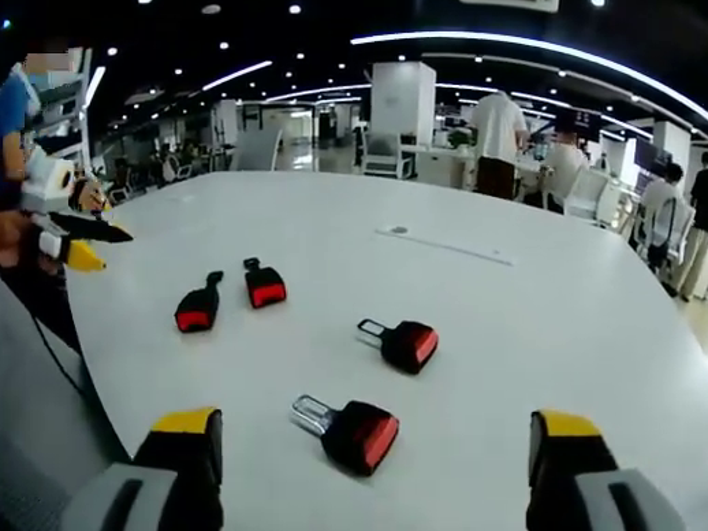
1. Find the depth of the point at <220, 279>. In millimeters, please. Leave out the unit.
431
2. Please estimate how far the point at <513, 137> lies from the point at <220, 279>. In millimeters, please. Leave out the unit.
2790
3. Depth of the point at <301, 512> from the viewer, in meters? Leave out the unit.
0.144
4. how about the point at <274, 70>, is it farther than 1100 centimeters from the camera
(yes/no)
no
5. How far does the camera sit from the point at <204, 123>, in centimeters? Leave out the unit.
560.3
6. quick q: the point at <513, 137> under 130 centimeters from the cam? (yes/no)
no
